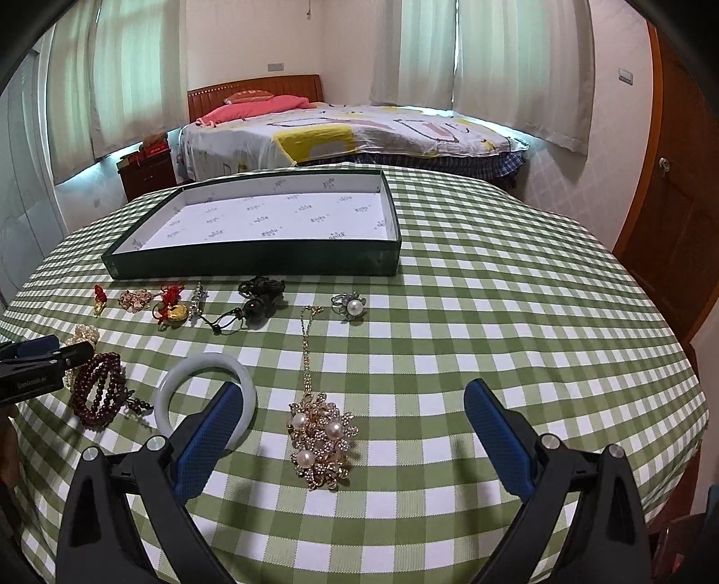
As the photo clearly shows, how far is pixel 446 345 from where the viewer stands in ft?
0.59

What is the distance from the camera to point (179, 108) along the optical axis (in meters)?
1.51

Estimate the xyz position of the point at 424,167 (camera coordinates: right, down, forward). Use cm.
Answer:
(25.1, -48.6, 83.5)

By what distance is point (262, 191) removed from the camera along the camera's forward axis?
37.9 centimetres

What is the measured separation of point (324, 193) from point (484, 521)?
16.03 inches

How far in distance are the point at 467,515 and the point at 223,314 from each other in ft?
0.69

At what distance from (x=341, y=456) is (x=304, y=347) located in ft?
0.26

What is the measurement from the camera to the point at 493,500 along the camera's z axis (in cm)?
10.2

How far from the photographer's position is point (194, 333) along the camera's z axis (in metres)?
0.19

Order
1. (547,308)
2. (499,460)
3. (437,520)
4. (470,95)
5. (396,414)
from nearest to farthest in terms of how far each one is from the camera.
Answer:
1. (499,460)
2. (437,520)
3. (396,414)
4. (547,308)
5. (470,95)

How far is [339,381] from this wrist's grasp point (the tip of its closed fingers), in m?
0.03

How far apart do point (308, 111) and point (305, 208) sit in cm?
167.3

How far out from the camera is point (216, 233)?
0.30m

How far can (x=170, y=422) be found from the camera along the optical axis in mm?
132

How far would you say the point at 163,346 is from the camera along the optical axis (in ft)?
0.57

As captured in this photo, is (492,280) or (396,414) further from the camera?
(492,280)

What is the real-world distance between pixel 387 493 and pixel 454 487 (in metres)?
0.03

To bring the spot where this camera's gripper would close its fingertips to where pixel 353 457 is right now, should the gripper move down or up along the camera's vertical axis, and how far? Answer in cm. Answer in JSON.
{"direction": "down", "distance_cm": 3.9}

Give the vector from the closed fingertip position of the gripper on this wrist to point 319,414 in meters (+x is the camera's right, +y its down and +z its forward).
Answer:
(-0.017, 0.018, 0.004)

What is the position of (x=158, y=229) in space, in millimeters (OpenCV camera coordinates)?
(-286, -117, 323)

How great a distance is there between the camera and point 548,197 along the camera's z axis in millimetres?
1222

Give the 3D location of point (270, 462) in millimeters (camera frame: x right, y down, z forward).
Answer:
(-42, 80, 122)

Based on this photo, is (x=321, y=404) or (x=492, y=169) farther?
(x=492, y=169)

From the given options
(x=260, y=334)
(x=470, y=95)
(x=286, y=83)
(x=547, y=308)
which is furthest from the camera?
(x=286, y=83)

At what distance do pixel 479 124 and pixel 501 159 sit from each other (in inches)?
15.69

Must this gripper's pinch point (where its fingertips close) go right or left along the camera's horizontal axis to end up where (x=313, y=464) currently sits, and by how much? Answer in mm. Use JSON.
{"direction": "left", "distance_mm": 19}

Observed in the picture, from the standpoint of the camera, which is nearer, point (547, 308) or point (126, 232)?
point (547, 308)
